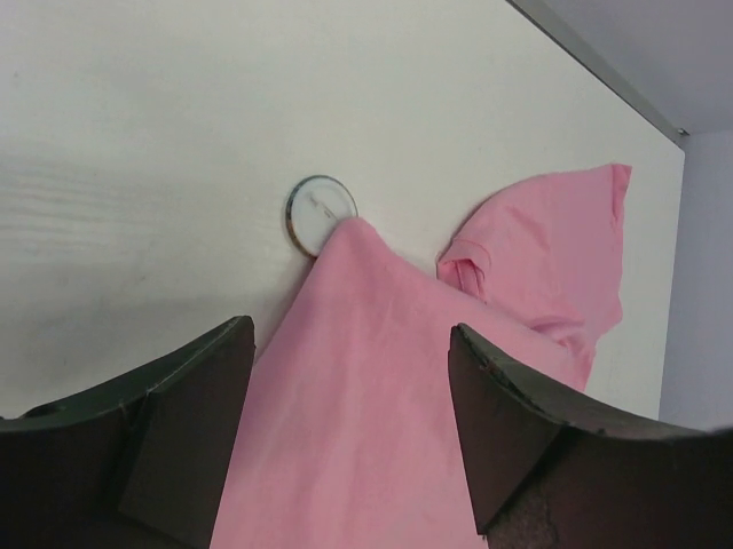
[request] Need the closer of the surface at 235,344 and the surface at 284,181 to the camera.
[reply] It looks like the surface at 235,344 is nearer.
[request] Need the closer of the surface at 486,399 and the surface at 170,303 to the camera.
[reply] It looks like the surface at 486,399 is nearer.
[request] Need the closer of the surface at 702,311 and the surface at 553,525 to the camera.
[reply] It looks like the surface at 553,525 is nearer.
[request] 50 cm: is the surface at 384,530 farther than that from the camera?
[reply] No
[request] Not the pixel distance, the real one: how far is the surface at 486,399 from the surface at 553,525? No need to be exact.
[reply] It comes to 3 cm.
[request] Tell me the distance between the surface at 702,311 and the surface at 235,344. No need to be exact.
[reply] roughly 82 cm
